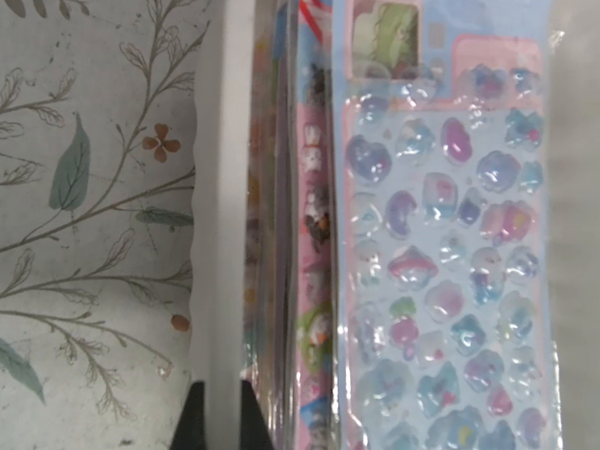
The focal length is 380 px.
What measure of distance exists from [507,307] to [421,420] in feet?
0.144

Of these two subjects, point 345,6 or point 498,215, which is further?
point 498,215

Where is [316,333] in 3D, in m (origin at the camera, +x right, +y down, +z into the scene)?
(0.003, 0.028, 0.114)

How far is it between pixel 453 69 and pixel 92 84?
4.92 inches

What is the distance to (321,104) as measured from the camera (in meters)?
0.107

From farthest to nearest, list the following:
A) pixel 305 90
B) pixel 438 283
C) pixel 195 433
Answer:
1. pixel 438 283
2. pixel 305 90
3. pixel 195 433

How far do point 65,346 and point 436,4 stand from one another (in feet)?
0.554

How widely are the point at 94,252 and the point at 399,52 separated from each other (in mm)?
124

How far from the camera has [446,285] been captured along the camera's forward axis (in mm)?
131

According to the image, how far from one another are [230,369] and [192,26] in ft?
0.416

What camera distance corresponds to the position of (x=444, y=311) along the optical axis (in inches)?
5.19

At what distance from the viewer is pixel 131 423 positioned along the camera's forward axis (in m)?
0.149

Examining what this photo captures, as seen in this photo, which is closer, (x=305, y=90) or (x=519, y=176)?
(x=305, y=90)

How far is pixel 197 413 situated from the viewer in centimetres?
8.2

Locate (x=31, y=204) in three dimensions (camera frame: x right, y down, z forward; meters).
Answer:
(-0.101, -0.007, 0.127)

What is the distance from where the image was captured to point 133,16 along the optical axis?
0.441 feet

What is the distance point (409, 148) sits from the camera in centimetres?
12.0

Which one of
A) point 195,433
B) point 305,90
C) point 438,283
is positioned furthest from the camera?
point 438,283

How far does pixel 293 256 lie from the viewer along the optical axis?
110 millimetres

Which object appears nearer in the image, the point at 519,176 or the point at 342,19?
the point at 342,19

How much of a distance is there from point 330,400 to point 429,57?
9.8 cm

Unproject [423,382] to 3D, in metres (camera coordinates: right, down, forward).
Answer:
(0.035, 0.043, 0.131)

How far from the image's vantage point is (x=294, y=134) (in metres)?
0.106
